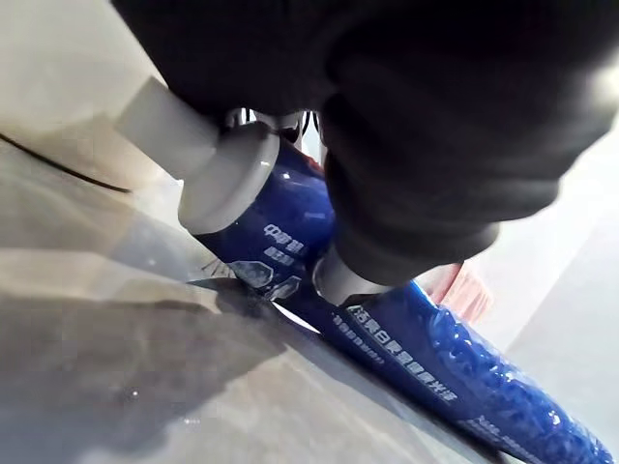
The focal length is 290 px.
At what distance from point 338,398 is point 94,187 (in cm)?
14.6

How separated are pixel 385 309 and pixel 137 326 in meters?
0.09

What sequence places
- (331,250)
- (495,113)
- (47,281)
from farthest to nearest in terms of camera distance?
(331,250) → (47,281) → (495,113)

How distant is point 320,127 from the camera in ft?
0.23

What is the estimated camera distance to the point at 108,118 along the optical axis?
0.479 ft

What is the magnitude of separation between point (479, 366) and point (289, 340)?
0.237 ft

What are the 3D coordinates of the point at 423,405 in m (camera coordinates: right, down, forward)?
(0.047, 0.072, 0.129)

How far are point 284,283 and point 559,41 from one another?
0.328 ft

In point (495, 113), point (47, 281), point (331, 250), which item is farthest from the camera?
point (331, 250)

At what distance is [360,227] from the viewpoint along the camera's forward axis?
0.07 m

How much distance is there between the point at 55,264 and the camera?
0.245 feet

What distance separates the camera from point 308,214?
10.1 cm

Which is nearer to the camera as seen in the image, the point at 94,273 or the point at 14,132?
the point at 94,273

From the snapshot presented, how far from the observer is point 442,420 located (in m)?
0.13

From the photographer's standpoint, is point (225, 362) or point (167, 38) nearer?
point (167, 38)

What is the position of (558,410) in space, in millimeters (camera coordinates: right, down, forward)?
(113, 78, 134)

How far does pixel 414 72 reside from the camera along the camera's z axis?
1.81 inches

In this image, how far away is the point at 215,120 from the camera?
0.282ft

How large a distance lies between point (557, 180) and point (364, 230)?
3.9 cm

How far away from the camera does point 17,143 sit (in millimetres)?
133

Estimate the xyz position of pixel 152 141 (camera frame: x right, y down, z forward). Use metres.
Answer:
(-0.048, -0.030, 0.084)

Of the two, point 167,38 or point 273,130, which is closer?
point 167,38

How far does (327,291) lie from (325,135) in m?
0.06
